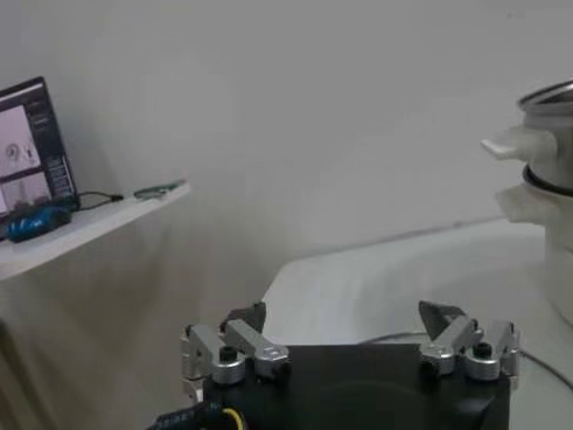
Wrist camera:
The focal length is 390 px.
range to the surface at (96, 360)	1048 mm.
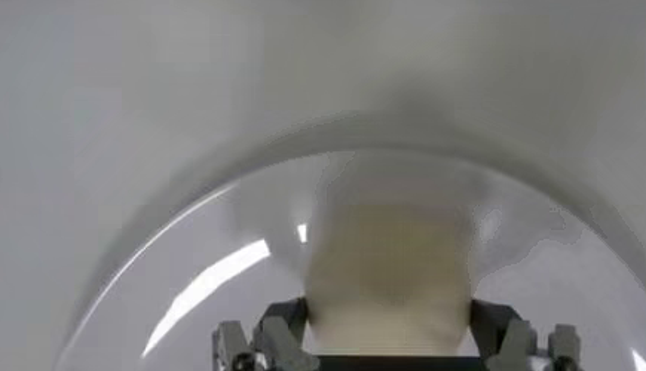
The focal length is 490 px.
range to the baozi @ (386, 269)	230 mm.
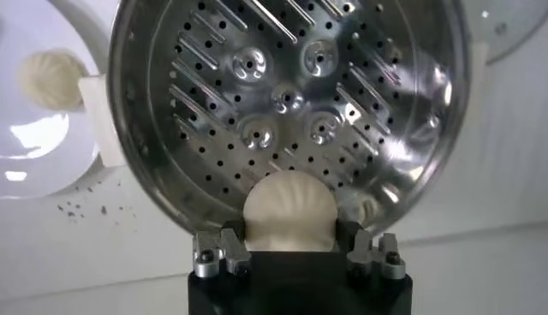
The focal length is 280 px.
range to the surface at (445, 287)	448 mm.
